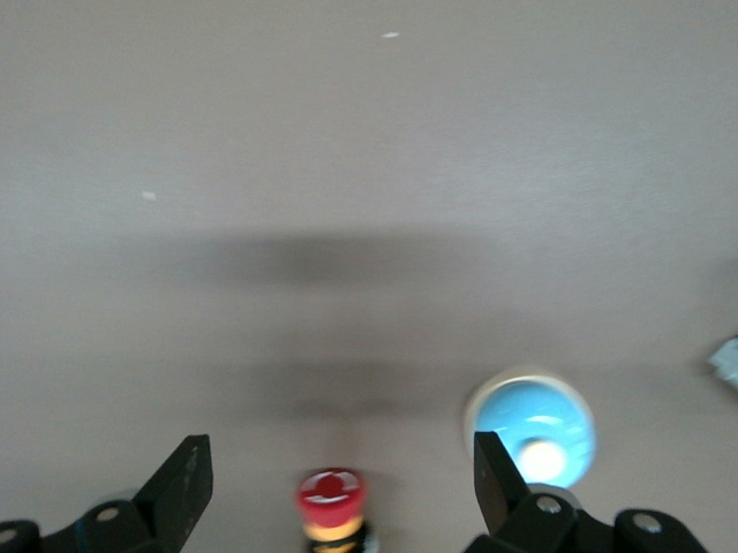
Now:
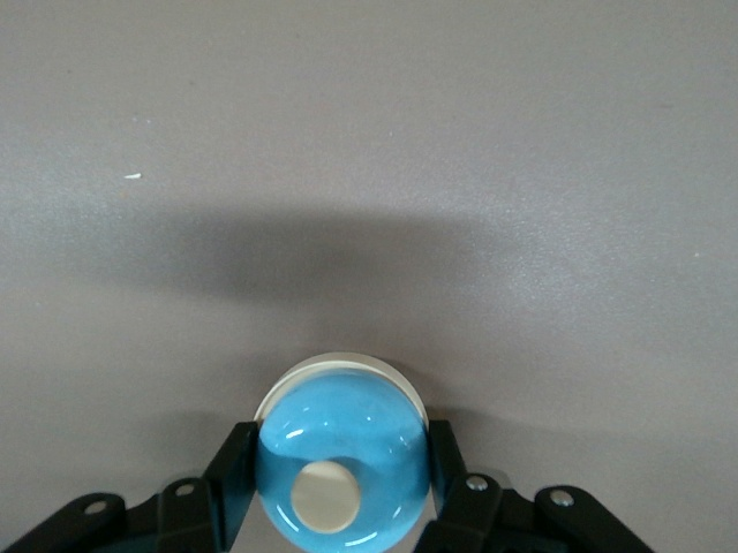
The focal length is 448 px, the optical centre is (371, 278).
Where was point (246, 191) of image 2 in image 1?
[472, 28]
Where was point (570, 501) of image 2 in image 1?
on the gripper
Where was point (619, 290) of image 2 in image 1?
out of view
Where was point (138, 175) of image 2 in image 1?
[392, 30]
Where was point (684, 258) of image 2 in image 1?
out of view
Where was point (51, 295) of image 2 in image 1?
[336, 127]
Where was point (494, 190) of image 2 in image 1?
out of view
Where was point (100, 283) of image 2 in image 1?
[371, 113]
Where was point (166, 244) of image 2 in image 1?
[417, 76]
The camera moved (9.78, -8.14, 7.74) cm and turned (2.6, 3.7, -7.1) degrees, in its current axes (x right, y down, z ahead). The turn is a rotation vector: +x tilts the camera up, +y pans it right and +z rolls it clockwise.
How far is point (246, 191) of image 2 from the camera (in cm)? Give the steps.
Same point in image 1: (472, 28)
Lens distortion: small
Corrected for the turn = (472, 28) rotated by (-2.6, -3.7, 7.1) degrees = (468, 69)
Parallax in x = 468 - 246 = 222 px
Pixels from centre = 468 - 371 = 97 px
Depth = (focal length × move right - pixels from centre × move ahead) / parallax = (448 × 9.78 - 97 × 7.74) / 222 = (4381.44 - 750.78) / 222 = 3630.66 / 222 = 16.4 cm
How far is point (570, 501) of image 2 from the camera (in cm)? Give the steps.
Same point in image 1: it moves with the camera, so can't triangulate
Depth ≈ 10.2 cm
